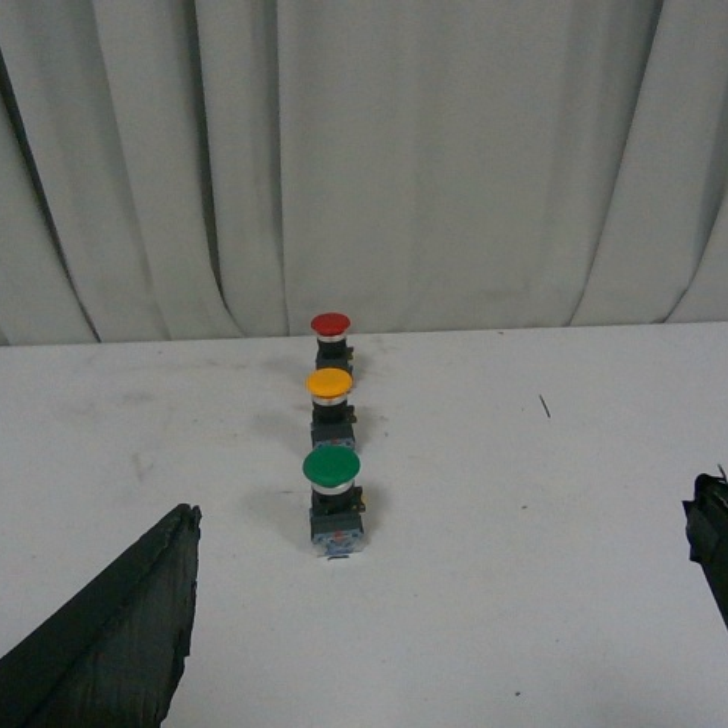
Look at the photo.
Are my finger tips less than 200 mm off from the yellow button at <331, 398>? (yes/no) Answer: no
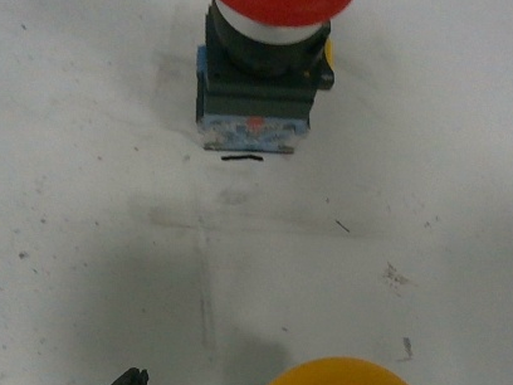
Are my finger tips less than 210 mm off from the red-capped button? (yes/no) Answer: yes
